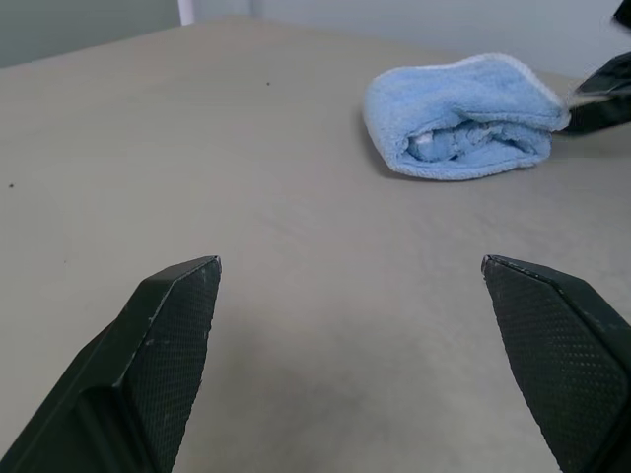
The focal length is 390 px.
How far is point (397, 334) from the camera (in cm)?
18.9
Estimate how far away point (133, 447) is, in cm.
6.0
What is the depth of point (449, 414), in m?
0.158
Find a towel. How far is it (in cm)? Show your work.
Position in the image: (462, 117)
Edge pixels: (368, 133), (563, 103)
Span in the image = sqrt((563 - 368)^2 + (133 - 103)^2) = 197 px
Actual span ≈ 14.9 cm
Distance from the camera = focal length * actual span / span in the image = 390 * 14.9 / 197 = 29.5 cm
